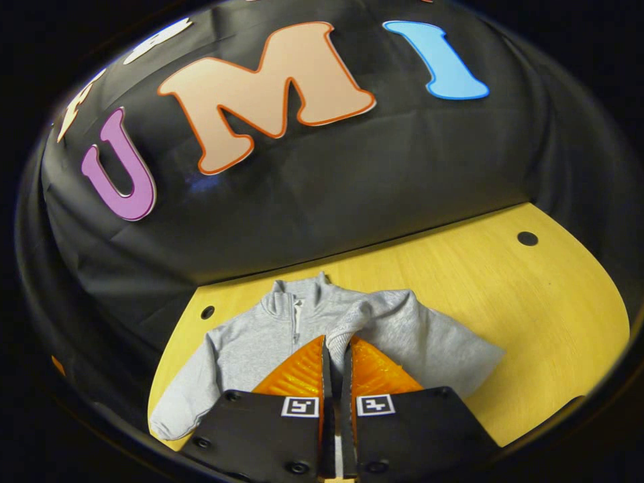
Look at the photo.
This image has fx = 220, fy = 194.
### Check the photo: how much farther is the surface at (429, 302) than the surface at (359, 386)?
26.7 centimetres

### Say the depth of the surface at (274, 131).
35.1 centimetres

### How far is the surface at (287, 151) from me, looking through this camera?
38.1 centimetres

### Am I right that the surface at (497, 142) is closer to the camera than the surface at (180, 337), or not? Write 1 for yes and 0 for no.
1

### Report the point-to-point distance between the surface at (497, 142) and the surface at (252, 241).
65.3 centimetres

### Give me the depth of the surface at (252, 241).
51.2 centimetres

